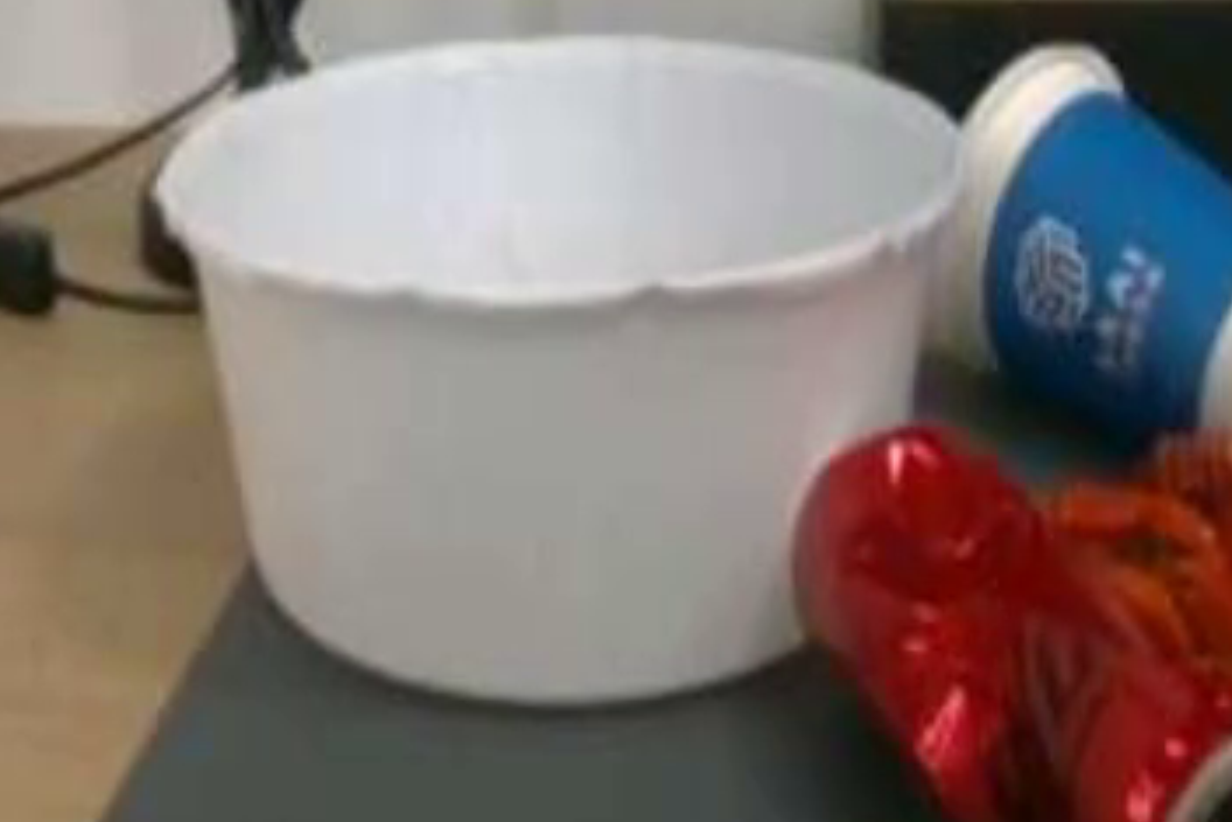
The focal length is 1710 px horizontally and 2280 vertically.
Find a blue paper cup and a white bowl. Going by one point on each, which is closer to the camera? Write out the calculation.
Blue paper cup: pixel (1118, 278), depth ~ 51.7 cm
White bowl: pixel (558, 306), depth ~ 38.3 cm
Comparison: 38.3 < 51.7
Closer: white bowl
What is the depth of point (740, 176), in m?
0.564
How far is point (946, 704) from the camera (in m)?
0.356
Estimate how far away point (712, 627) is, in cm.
42.3
